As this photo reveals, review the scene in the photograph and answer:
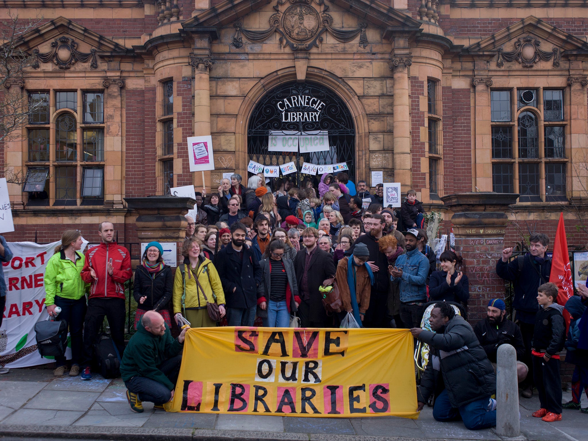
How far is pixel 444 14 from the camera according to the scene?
54.3ft

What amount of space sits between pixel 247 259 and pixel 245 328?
3.94ft

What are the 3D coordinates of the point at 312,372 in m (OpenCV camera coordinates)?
(0.22, 1.81, 6.45)

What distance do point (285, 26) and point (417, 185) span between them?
5.74 m

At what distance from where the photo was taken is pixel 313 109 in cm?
1555

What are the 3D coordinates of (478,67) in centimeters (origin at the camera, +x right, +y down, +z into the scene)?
(559, -464, 1642)

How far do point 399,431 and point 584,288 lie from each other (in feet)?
9.67

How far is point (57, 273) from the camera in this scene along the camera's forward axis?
740 cm

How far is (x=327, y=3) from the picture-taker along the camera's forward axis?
49.5ft

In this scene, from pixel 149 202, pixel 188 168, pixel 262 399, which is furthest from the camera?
pixel 188 168

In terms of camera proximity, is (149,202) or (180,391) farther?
(149,202)

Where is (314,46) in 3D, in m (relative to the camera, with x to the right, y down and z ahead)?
(0.57, -4.87, 15.12)

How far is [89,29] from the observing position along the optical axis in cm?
1634

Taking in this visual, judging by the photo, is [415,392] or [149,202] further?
[149,202]

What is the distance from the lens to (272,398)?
6.29 meters

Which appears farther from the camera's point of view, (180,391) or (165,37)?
(165,37)

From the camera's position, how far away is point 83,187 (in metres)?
16.5

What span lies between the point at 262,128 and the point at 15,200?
24.9 ft

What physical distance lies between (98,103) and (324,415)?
13.4 m

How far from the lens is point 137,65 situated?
1627 cm

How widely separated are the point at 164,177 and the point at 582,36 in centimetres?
1363

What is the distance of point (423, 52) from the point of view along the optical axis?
15.4 m

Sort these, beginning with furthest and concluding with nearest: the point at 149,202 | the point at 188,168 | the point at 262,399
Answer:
1. the point at 188,168
2. the point at 149,202
3. the point at 262,399
